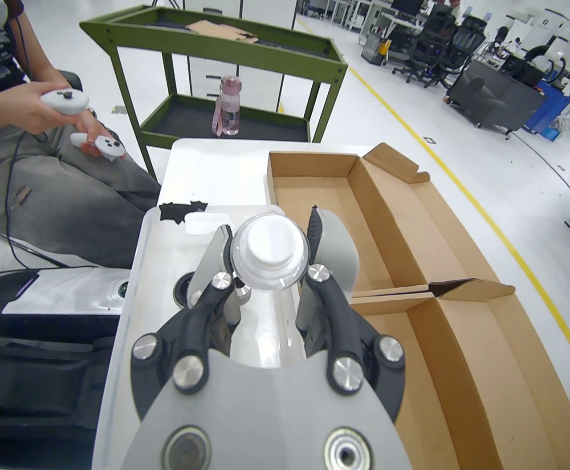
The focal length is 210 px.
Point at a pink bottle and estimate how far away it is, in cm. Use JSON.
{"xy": [227, 107], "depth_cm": 83.4}
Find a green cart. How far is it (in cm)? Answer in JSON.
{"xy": [213, 48], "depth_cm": 53.4}
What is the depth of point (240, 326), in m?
0.315
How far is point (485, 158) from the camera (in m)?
2.114
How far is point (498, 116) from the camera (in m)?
2.483
